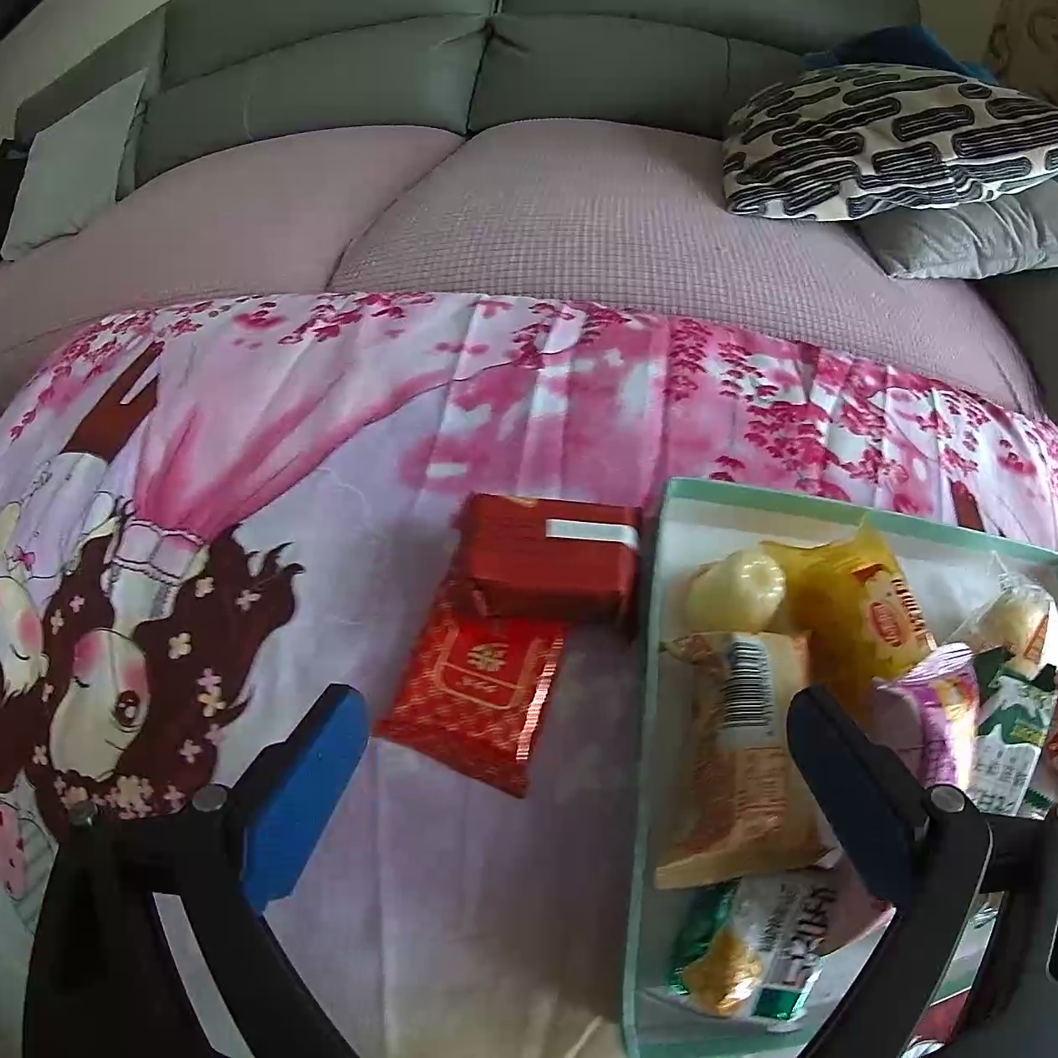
1. Tell me which of the plain grey cushion at [941, 247] and the red sachet at [472, 704] is more distant from the lens.
the plain grey cushion
2. Work out how far the plain grey cushion at [941, 247] is from the red sachet at [472, 704]. Report lengths in centimeters.
approximately 57.1 cm
3. Measure longest side of the red box at [527, 557]. Report lengths in centimeters.
approximately 6.8 cm
4. How wide do my fingers need to spread to hold the red box at [527, 557]? Report lengths in centimeters.
approximately 4.6 cm
5. Teleop here, how wide is the red sachet at [472, 704] so I can set the jaws? Report lengths in centimeters.
approximately 5.4 cm
